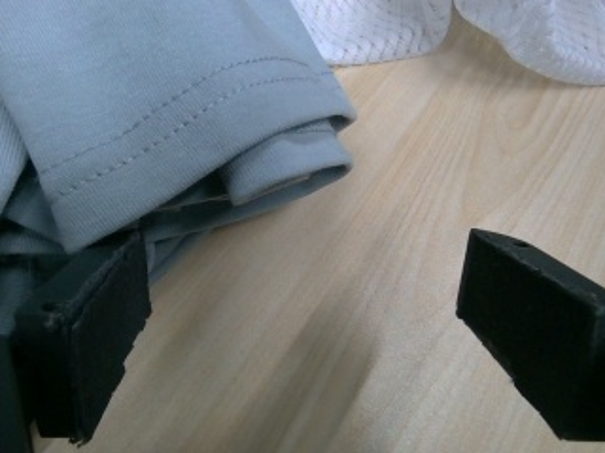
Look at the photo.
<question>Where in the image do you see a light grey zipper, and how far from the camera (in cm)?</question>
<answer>I can't see the light grey zipper here.</answer>
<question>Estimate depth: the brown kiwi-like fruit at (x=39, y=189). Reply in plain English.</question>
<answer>I can't see the brown kiwi-like fruit here.</answer>
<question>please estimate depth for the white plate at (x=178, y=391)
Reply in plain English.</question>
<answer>I'd need a view that shows the white plate, and this one doesn't.</answer>
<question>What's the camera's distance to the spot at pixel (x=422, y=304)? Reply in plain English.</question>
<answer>13.7 cm, roughly.</answer>
